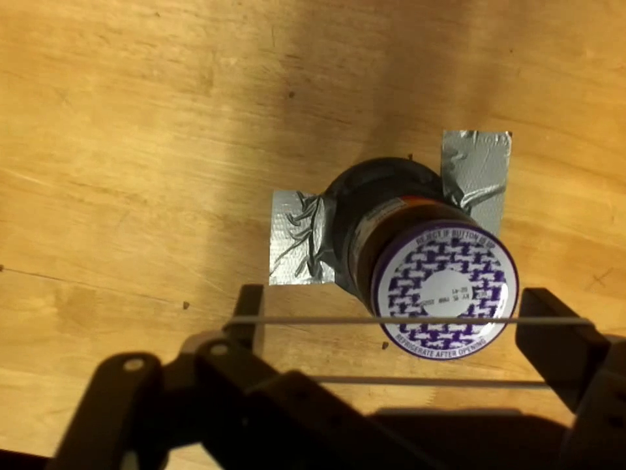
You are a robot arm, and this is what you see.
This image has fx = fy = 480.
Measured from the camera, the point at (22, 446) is 36.4 cm away.
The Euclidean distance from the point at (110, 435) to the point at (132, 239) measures 27.0 cm.
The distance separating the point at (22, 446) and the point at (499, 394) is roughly 37.5 cm.
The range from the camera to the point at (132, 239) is 33.6 cm.
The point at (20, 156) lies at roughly 32.0 cm from the camera.
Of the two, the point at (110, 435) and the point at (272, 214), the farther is the point at (272, 214).
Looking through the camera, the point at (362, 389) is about 37.4 cm away.
